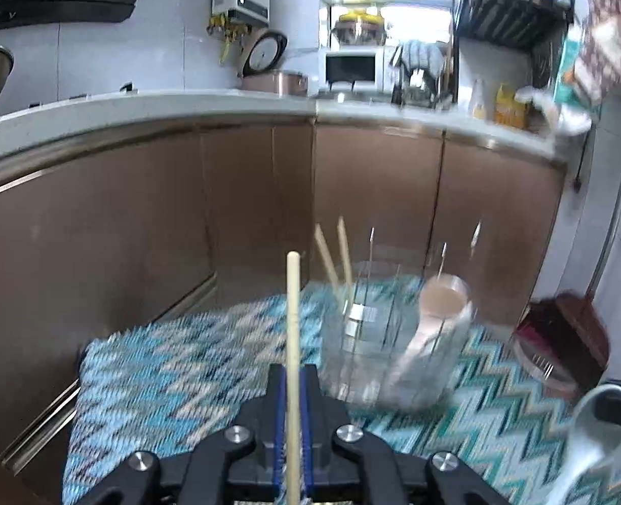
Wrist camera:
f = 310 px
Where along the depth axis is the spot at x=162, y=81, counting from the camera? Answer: 1.004 metres
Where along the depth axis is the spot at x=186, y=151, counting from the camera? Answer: 0.511 metres
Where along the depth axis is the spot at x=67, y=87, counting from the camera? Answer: 0.634 metres
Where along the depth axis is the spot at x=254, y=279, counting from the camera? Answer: 0.846 metres
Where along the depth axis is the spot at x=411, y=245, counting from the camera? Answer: 1.095 metres
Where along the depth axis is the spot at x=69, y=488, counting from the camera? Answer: 0.169 metres
